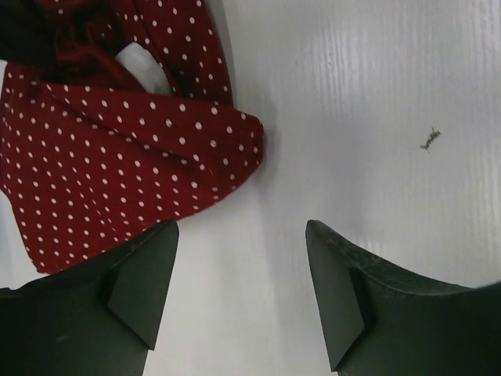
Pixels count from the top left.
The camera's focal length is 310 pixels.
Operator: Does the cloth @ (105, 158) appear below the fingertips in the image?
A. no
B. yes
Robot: A. no
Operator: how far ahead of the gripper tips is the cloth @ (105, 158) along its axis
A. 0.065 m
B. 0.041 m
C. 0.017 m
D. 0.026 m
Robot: A. 0.065 m
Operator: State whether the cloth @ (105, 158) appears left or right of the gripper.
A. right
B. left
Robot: B. left
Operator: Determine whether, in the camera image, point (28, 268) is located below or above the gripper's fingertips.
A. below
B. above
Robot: A. below
